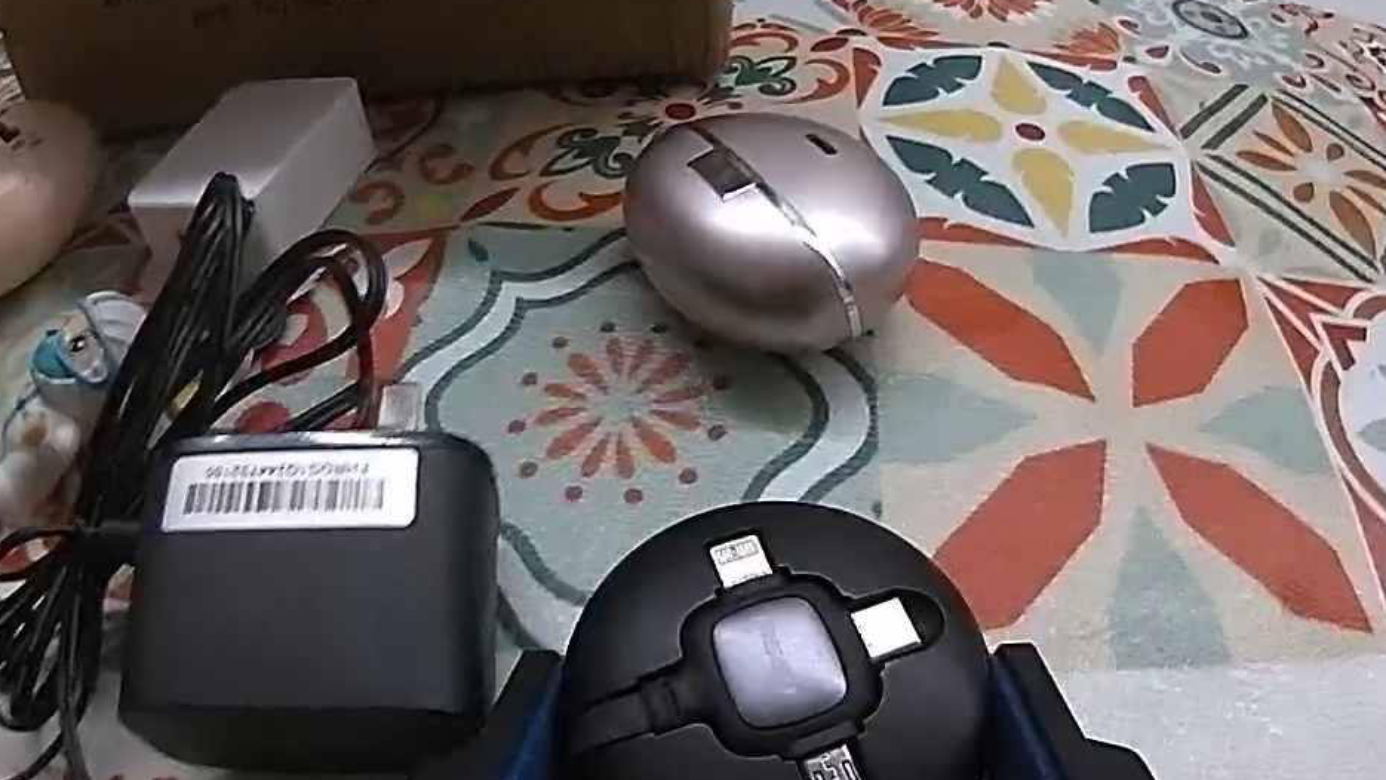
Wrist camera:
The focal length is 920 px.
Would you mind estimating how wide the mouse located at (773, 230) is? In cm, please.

~5.2 cm

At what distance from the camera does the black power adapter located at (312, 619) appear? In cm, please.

~9.9 cm

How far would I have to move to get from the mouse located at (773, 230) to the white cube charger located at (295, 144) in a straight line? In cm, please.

~11.4 cm

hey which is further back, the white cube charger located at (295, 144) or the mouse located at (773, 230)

the white cube charger

